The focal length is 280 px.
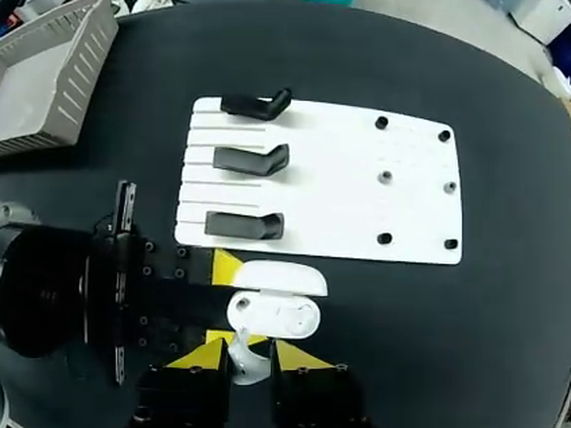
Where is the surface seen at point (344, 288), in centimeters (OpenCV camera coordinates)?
(5.8, 7.1, 26.5)

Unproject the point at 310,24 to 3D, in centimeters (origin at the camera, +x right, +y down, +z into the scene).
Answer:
(4.1, -25.4, 31.9)

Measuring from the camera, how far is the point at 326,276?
0.266 m

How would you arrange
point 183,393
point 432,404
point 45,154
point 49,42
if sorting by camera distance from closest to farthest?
point 183,393, point 432,404, point 45,154, point 49,42

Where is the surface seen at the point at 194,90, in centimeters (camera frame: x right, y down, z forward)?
(-10.1, -14.6, 29.6)

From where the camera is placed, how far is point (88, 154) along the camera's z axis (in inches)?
11.06

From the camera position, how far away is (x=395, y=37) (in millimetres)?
322

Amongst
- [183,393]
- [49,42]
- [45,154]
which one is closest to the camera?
[183,393]

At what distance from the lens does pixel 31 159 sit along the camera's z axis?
27.9 centimetres

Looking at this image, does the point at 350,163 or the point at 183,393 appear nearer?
the point at 183,393

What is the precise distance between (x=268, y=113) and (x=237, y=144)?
1.73 inches

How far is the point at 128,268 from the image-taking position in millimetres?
145

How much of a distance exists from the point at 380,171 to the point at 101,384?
393 millimetres

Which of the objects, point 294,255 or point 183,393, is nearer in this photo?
point 183,393

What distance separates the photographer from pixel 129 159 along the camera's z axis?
0.920 ft

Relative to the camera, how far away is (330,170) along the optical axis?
0.274m

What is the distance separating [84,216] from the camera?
0.879ft

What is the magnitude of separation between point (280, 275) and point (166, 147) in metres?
0.220

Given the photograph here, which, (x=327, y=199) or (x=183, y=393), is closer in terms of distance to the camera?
(x=183, y=393)

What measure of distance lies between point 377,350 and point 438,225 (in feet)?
0.469

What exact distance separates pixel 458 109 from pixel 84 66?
1.586 ft

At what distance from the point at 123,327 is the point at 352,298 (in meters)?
0.204

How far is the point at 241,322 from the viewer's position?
140 millimetres
